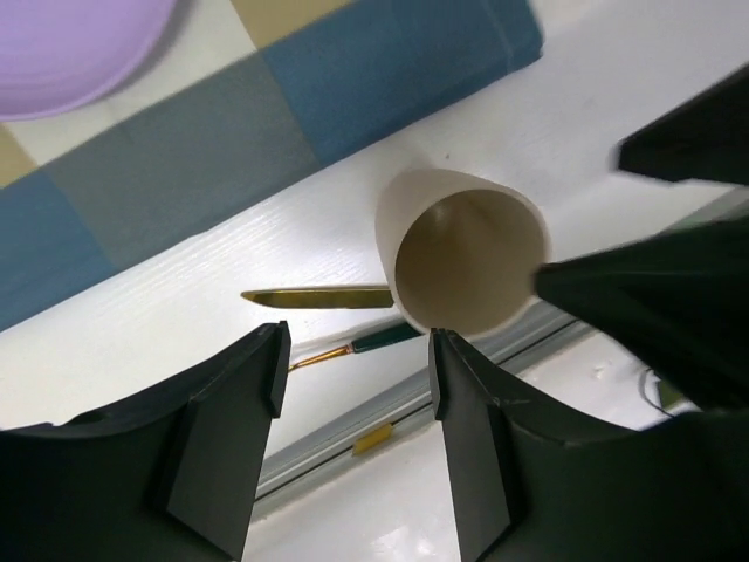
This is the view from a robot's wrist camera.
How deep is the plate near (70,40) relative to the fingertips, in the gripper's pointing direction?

0.162 m

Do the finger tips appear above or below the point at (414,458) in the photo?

above

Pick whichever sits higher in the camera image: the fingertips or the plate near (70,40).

the plate near (70,40)

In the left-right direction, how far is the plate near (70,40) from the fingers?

left: 0.151 m

